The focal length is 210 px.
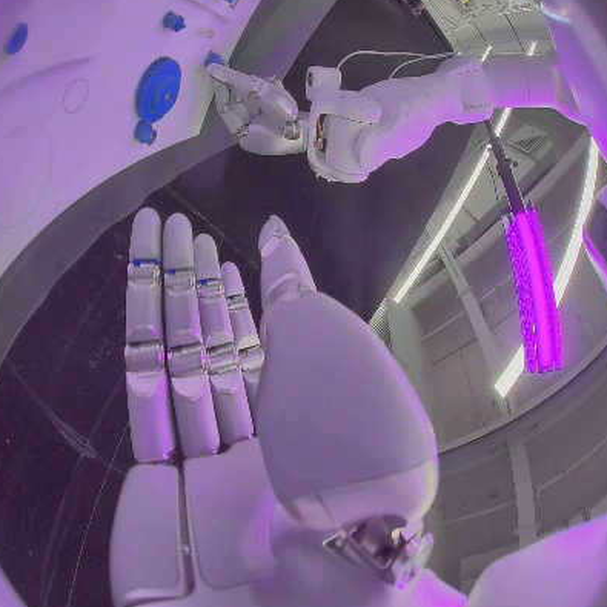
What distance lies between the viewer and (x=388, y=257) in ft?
4.279

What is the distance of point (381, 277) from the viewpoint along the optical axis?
4.450ft

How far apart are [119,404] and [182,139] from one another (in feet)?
2.148

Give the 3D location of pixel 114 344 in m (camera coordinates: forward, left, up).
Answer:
(0.501, 0.618, -0.107)

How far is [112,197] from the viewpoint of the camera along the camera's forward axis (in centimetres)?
18.0

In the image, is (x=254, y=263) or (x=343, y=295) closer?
(x=254, y=263)

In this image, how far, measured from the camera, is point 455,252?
2.527 meters

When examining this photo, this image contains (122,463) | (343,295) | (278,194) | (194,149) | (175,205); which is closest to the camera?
(194,149)

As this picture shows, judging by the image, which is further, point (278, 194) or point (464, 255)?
point (464, 255)

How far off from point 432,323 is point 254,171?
263.7 centimetres

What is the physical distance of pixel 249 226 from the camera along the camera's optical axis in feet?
3.378

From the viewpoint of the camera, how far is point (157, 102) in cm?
14.3

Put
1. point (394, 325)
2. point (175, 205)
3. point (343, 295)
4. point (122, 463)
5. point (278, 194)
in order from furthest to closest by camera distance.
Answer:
point (394, 325) > point (343, 295) > point (278, 194) > point (175, 205) > point (122, 463)

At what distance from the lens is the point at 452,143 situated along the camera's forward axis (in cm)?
106.6

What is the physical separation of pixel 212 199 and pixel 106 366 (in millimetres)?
753

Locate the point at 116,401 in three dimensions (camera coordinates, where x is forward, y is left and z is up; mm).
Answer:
(466, 597, -252)

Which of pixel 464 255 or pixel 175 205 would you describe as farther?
pixel 464 255

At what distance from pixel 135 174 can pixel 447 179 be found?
5.409 feet

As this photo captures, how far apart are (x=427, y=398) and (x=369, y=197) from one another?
1995mm

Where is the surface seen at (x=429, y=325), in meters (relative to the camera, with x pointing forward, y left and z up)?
(2.528, -1.709, -0.224)

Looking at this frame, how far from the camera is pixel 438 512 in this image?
143.7 centimetres

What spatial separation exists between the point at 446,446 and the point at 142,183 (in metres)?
2.372

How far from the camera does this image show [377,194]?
111.7cm
